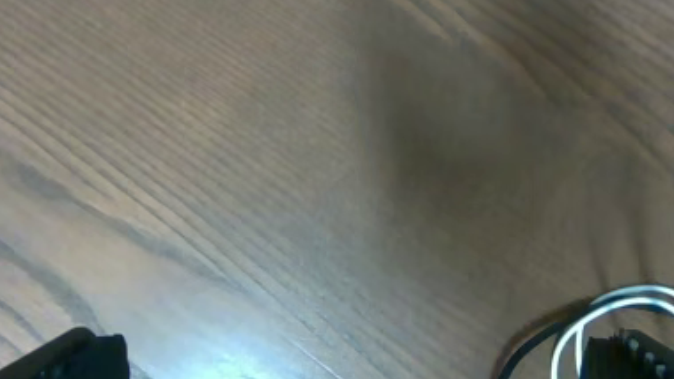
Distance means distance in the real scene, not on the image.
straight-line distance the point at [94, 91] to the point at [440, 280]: 8.8 inches
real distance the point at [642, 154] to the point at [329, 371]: 8.3 inches
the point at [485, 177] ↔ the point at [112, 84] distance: 8.6 inches
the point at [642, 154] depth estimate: 12.5 inches
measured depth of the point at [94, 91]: 13.1 inches
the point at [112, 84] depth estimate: 13.1 inches
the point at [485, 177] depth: 12.5 inches
